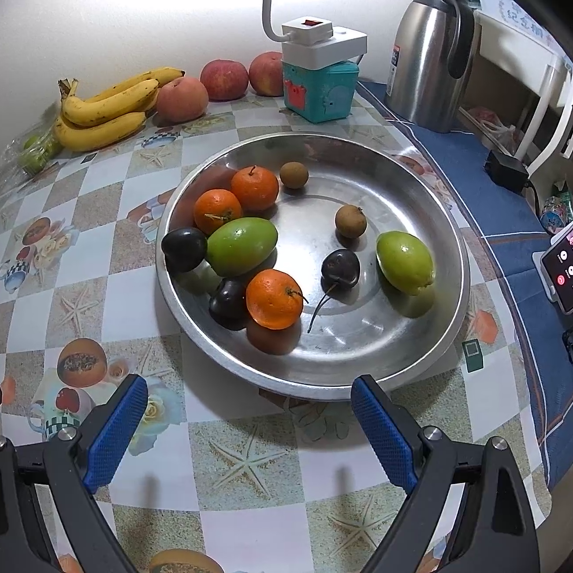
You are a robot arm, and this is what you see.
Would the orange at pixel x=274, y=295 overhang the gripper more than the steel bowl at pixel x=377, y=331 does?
no
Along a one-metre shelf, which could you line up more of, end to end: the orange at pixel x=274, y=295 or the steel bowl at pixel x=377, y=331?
the orange
